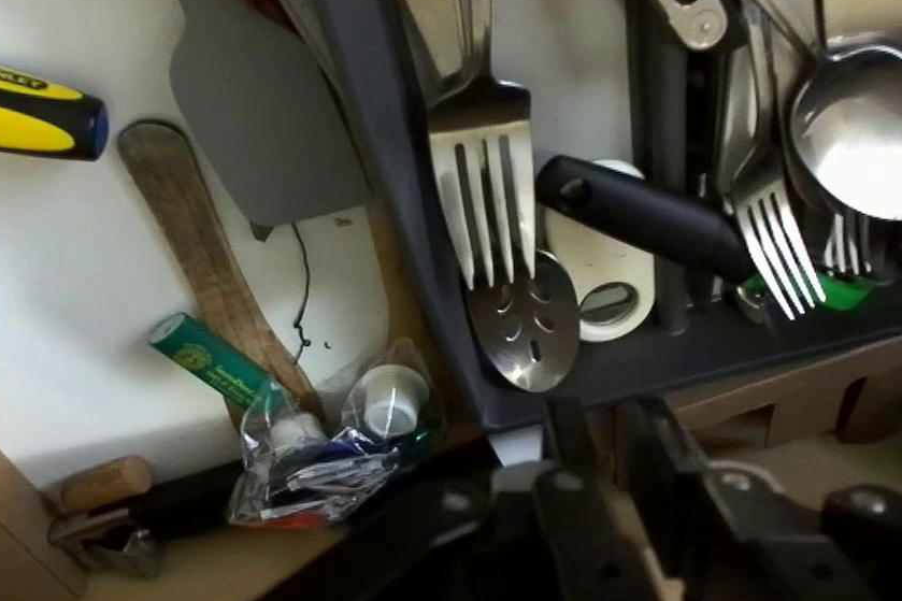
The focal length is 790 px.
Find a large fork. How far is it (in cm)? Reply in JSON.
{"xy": [481, 113], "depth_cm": 29.4}
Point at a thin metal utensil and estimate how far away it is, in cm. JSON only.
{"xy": [768, 224], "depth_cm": 33.6}
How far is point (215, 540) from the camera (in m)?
0.48
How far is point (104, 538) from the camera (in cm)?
45.8
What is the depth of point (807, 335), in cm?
38.8
